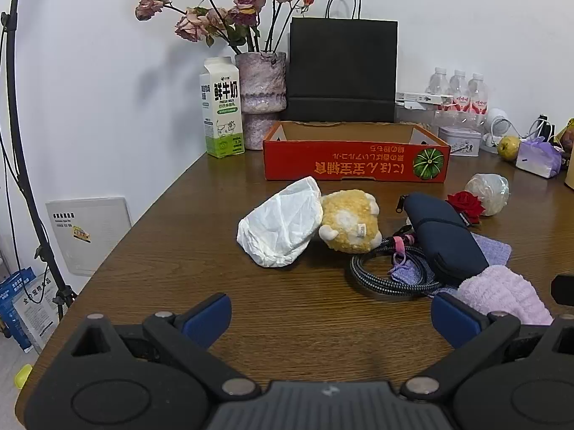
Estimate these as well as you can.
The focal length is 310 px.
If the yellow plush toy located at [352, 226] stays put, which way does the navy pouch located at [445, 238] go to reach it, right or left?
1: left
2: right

1

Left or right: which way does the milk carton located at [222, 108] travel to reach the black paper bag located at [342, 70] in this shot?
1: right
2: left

1

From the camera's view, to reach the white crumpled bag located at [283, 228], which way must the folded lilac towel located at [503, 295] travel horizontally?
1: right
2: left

2

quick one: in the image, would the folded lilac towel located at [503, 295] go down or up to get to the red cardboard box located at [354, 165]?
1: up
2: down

1

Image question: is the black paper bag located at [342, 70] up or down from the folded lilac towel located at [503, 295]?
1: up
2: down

1

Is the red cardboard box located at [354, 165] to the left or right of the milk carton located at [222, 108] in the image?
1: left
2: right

2

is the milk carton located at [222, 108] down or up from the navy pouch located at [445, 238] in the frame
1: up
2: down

1

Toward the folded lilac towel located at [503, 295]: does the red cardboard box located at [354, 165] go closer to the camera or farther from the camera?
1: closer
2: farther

1

